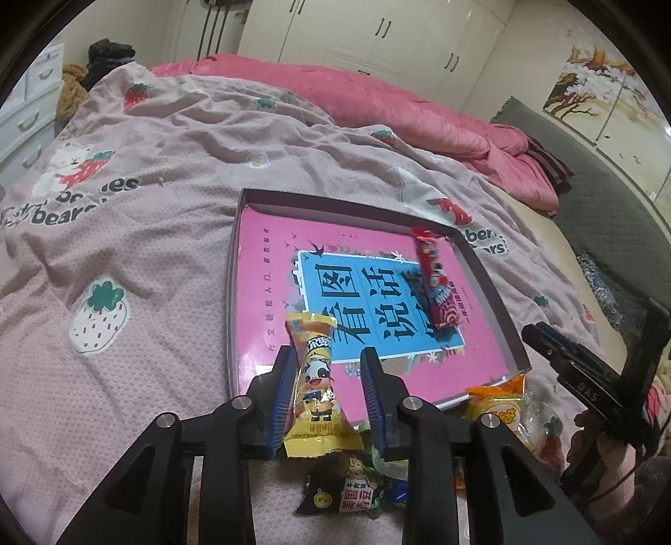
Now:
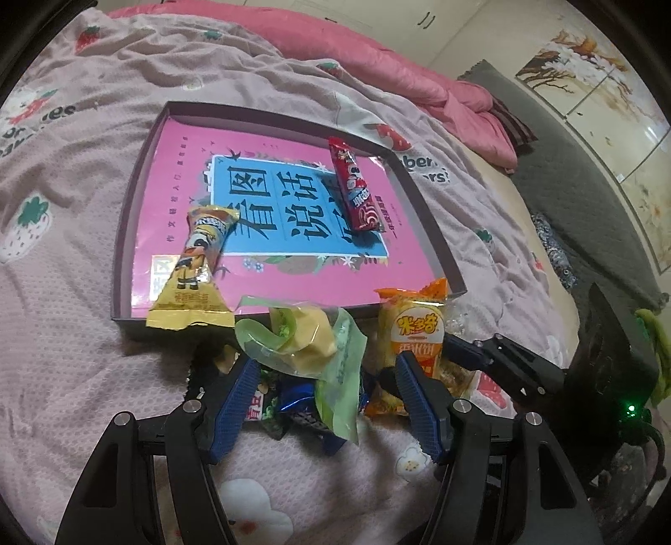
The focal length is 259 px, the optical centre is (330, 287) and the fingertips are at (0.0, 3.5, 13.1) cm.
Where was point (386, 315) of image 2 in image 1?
[474, 410]
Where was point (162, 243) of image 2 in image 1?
[264, 352]
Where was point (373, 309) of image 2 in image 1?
[461, 404]
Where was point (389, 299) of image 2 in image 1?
[477, 397]
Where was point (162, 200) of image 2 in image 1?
[257, 304]
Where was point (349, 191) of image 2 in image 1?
[432, 288]
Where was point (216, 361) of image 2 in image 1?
[335, 467]
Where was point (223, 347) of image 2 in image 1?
[344, 458]
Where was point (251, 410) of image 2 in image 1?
[362, 501]
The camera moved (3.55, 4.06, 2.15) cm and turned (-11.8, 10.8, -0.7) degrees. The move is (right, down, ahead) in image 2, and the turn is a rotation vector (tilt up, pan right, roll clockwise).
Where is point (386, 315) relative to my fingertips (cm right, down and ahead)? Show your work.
In image 1: (474, 410)
Lens distortion: too large to triangulate
Depth: about 16.7 cm
Right of the camera = (x - centre x) * depth / focal length = (386 - 330) * 16.7 / 259 = 3.6 cm
Down from the camera = (y - centre y) * depth / focal length = (315 - 287) * 16.7 / 259 = 1.8 cm
Offset = (right, down, depth) - fingertips = (3.6, 1.8, 16.7) - (0.0, 3.5, 13.1) = (3.6, -1.7, 3.6) cm
Between the fingers? no
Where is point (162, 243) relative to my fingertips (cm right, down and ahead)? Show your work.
In image 1: (264, 352)
Lens distortion: too large to triangulate
Depth: about 15.0 cm
Right of the camera: about -11.6 cm
Down from the camera: about -3.0 cm
Offset = (right, down, depth) - fingertips = (-11.6, -3.0, 15.0) - (0.0, 3.5, 13.1) = (-11.6, -6.5, 1.9) cm
Between the fingers? no
